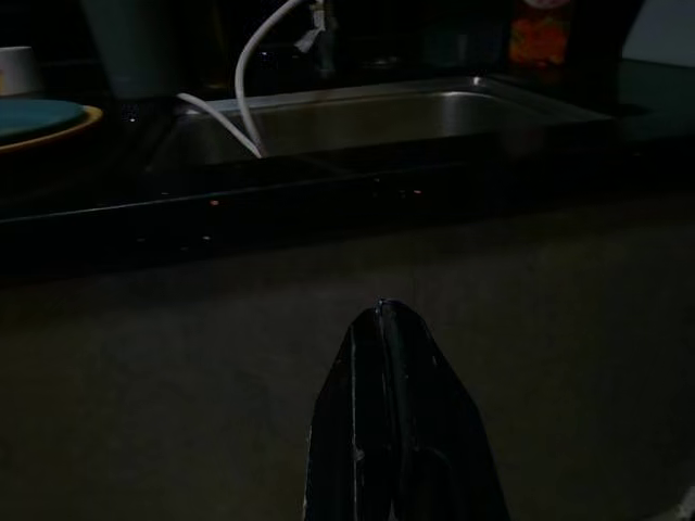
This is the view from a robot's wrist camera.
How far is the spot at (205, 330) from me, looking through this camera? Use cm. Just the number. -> 40.0
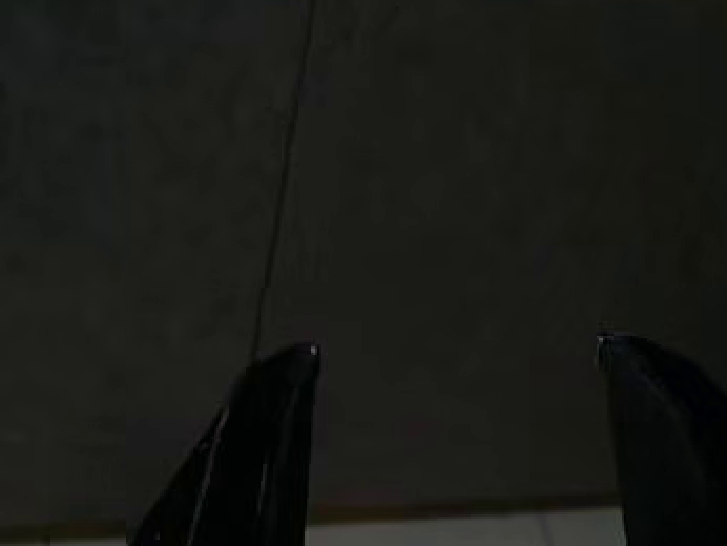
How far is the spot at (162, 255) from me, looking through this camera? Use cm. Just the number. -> 57.3
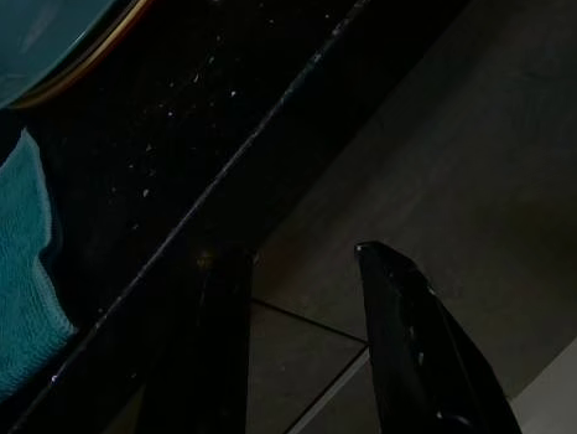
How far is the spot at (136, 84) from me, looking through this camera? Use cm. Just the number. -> 24.7
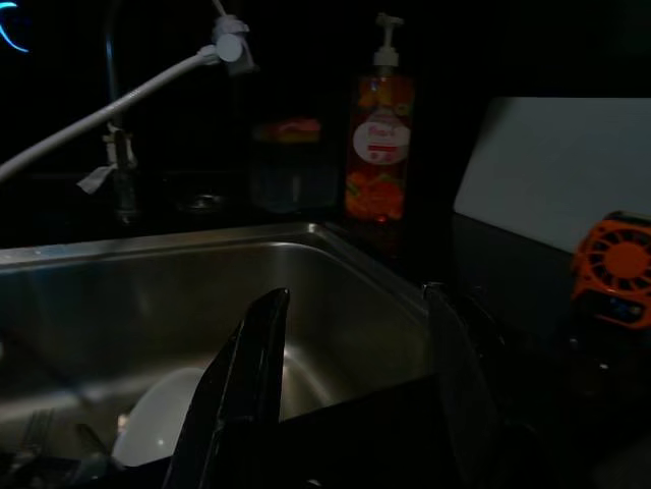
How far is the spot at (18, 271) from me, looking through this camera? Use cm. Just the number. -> 47.1
